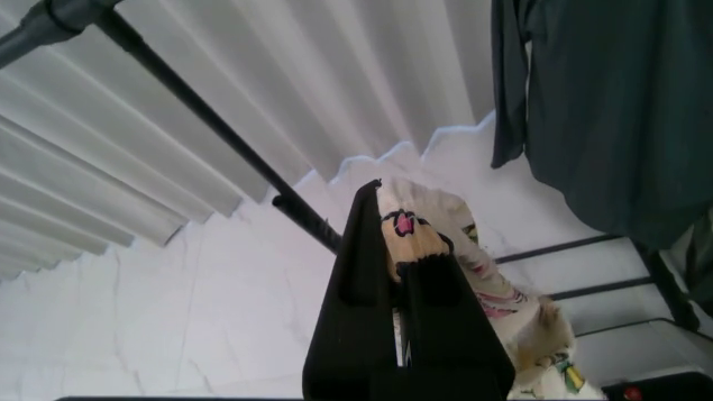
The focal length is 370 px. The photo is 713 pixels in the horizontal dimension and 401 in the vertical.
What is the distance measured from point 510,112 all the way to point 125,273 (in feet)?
6.174

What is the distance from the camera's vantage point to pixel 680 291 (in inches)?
36.06

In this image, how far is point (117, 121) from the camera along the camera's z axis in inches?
48.47

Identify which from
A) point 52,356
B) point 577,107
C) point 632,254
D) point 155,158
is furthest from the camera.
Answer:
point 52,356

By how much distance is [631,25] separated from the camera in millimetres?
406

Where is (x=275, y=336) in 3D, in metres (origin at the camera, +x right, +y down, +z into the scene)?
(-0.293, 0.496, 1.324)

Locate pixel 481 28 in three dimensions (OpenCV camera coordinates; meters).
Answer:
(0.372, -0.512, 1.087)

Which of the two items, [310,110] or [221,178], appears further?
[221,178]

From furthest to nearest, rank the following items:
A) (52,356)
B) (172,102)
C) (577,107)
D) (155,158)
(52,356)
(155,158)
(172,102)
(577,107)

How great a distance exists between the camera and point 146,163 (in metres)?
1.383

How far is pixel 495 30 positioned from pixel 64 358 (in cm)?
215.4

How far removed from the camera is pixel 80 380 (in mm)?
1561

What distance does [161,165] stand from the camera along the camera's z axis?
4.659 feet

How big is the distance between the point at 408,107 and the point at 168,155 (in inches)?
36.23

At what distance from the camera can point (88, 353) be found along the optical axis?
63.89 inches

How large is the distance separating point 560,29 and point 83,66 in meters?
1.203

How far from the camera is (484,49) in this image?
3.771ft

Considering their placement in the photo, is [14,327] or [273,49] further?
[14,327]

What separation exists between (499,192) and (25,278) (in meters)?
2.581

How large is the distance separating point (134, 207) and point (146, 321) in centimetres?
51.2

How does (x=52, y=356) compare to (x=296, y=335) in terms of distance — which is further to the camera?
(x=52, y=356)

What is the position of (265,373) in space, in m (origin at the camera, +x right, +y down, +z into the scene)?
(-0.318, 0.608, 1.271)

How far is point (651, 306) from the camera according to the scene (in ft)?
3.104
